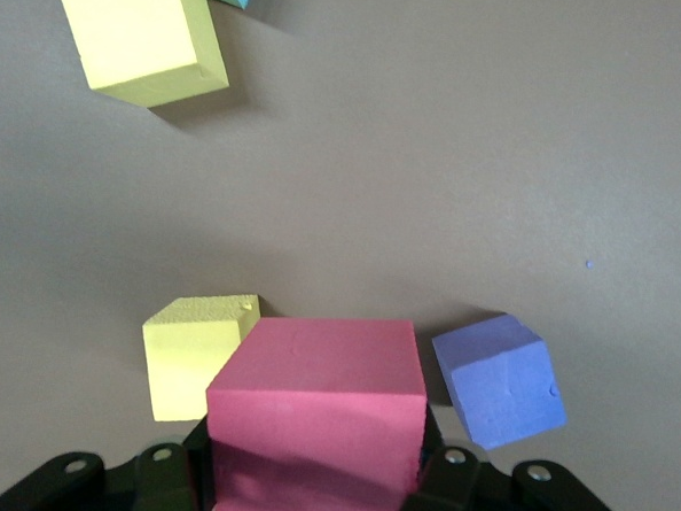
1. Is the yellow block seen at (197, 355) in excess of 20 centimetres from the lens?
yes
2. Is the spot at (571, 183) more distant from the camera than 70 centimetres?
no
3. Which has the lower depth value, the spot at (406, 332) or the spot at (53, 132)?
Should be the spot at (406, 332).
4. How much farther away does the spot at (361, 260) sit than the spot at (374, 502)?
Roughly 19.5 centimetres.
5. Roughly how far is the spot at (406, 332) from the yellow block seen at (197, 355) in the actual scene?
It comes to 15.7 centimetres.
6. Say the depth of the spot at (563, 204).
Roughly 30.6 centimetres.
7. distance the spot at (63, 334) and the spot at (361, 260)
Best guess: 22.6 centimetres.
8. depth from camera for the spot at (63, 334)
It's roughly 32.9 centimetres from the lens.
